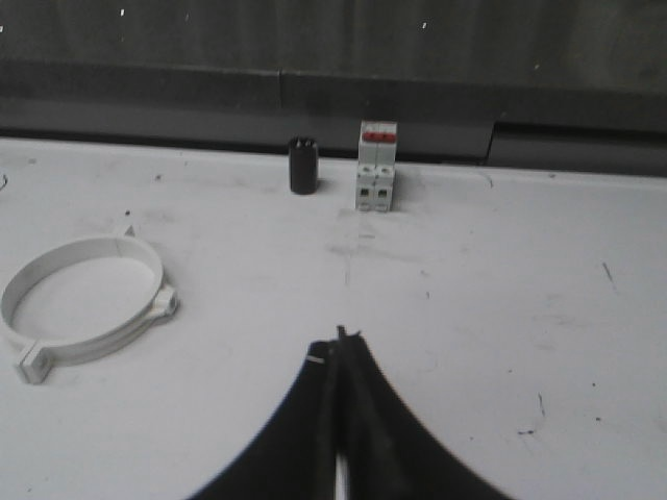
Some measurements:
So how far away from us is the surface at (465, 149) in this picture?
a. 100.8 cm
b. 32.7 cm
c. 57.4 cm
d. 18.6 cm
c.
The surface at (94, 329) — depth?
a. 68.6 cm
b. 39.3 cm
b.
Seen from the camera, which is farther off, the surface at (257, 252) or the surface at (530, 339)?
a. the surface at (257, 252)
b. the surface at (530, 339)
a.
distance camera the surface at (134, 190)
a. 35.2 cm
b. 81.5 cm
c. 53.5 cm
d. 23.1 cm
c.
